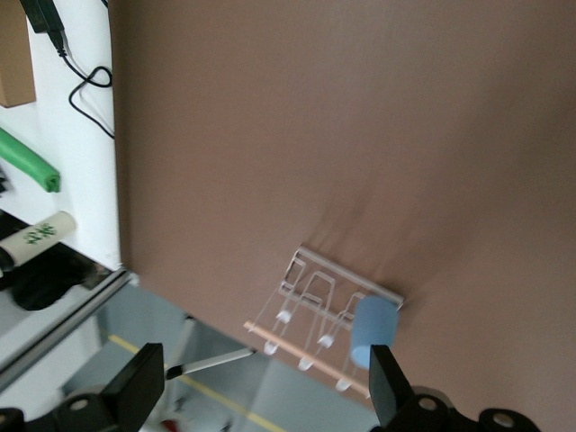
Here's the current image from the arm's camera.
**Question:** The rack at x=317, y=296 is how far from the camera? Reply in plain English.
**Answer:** Around 74.8 centimeters.

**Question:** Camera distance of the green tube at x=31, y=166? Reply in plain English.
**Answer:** The camera is 84.6 centimeters from the green tube at x=31, y=166.

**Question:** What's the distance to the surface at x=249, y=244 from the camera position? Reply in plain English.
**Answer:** 74.8 centimeters.

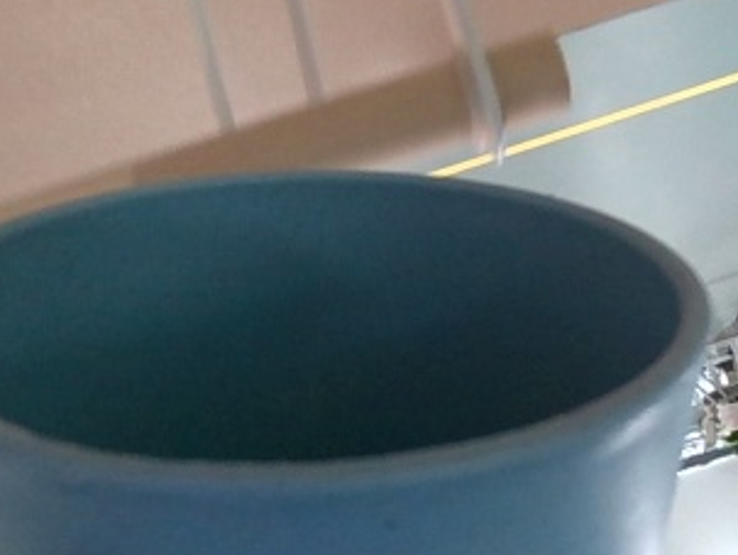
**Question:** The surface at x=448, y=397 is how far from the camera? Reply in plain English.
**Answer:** Around 12.6 centimeters.

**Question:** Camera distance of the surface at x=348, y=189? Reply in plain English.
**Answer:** The camera is 12.2 centimeters from the surface at x=348, y=189.

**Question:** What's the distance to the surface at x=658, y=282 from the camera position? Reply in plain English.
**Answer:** 9.7 centimeters.

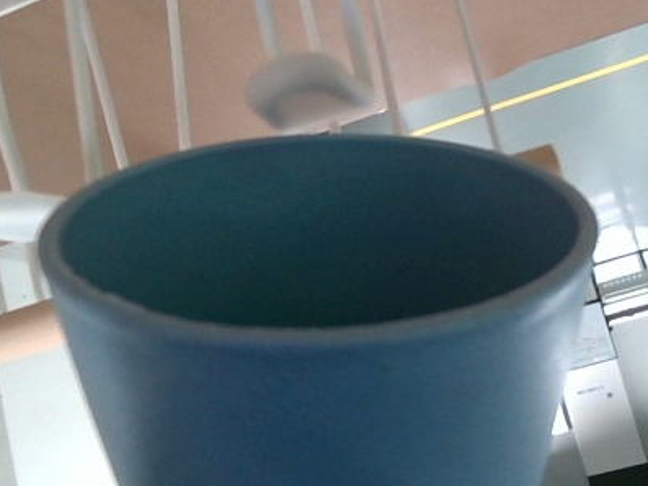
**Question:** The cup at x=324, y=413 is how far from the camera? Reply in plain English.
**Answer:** Around 6.7 centimeters.

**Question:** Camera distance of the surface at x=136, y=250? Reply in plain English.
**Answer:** The camera is 10.7 centimeters from the surface at x=136, y=250.

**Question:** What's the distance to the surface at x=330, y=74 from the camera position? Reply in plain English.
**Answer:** 11.6 centimeters.

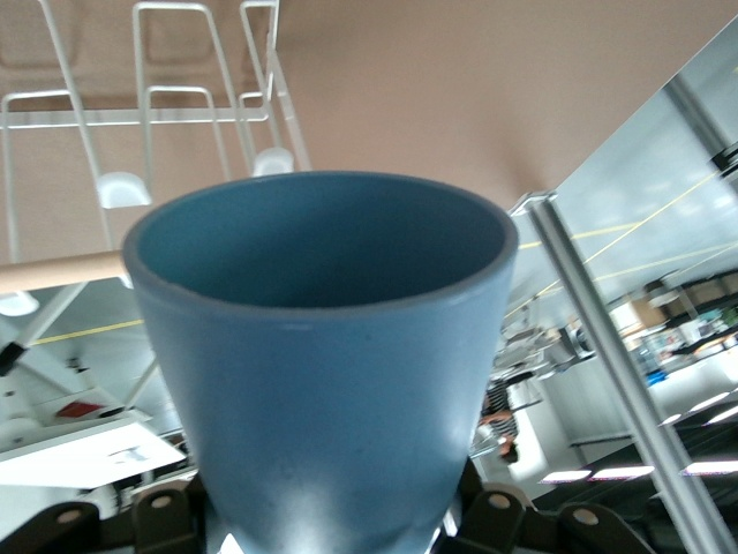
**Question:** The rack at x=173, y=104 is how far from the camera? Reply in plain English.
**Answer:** Around 35.9 centimeters.

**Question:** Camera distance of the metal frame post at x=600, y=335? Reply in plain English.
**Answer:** The camera is 76.0 centimeters from the metal frame post at x=600, y=335.

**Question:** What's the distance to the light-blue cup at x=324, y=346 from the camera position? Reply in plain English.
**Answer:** 6.7 centimeters.

